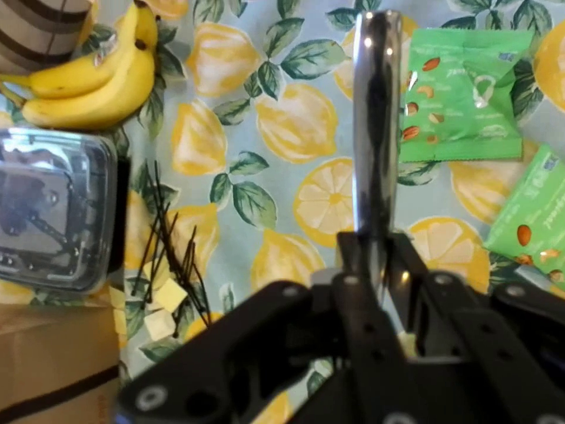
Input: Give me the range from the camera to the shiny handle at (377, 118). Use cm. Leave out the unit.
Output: 14.6
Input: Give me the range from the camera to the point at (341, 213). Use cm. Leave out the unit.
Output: 36.6
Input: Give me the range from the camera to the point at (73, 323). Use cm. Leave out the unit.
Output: 40.5
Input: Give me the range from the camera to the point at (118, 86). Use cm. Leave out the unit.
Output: 40.8
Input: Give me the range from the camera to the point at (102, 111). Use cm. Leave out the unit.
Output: 42.9
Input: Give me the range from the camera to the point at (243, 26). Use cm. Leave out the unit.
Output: 38.9
